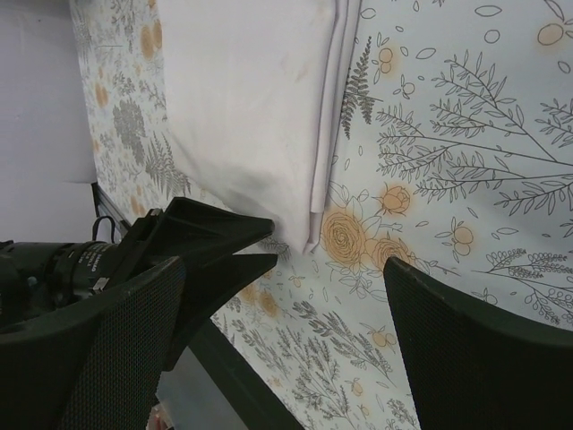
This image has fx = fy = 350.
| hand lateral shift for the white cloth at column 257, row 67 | 2 cm left |
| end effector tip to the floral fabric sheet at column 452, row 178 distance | 11 cm |
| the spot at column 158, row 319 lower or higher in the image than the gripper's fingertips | lower |
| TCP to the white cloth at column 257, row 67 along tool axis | 17 cm |
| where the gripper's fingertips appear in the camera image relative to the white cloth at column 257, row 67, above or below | below |
